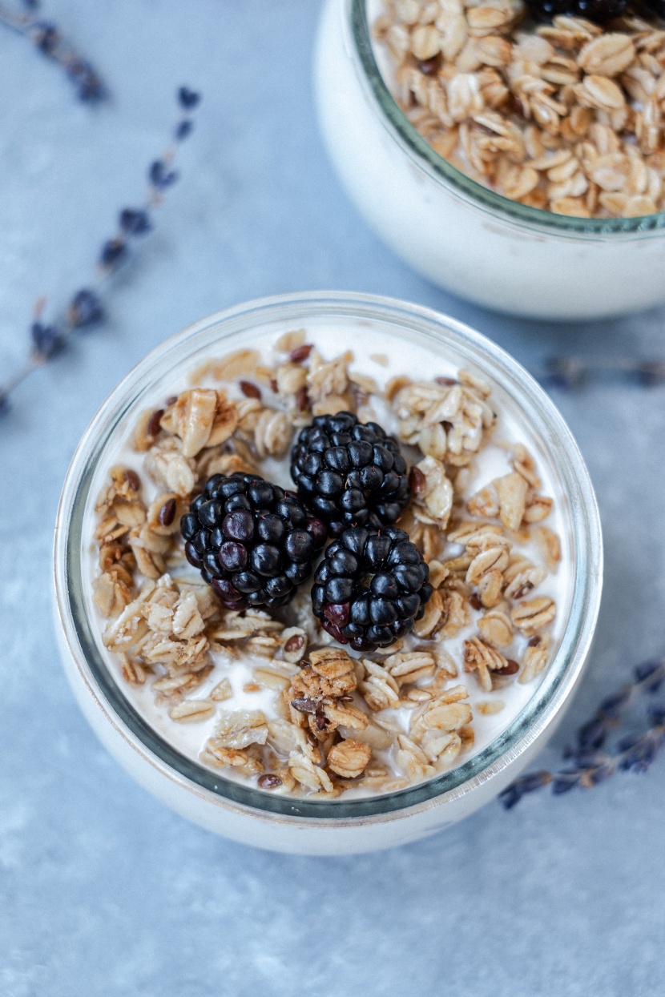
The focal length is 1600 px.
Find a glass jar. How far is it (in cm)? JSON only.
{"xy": [246, 798], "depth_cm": 25.7}
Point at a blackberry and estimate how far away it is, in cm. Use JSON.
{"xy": [250, 540], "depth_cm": 24.8}
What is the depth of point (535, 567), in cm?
27.3
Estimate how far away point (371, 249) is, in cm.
33.5
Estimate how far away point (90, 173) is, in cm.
33.3
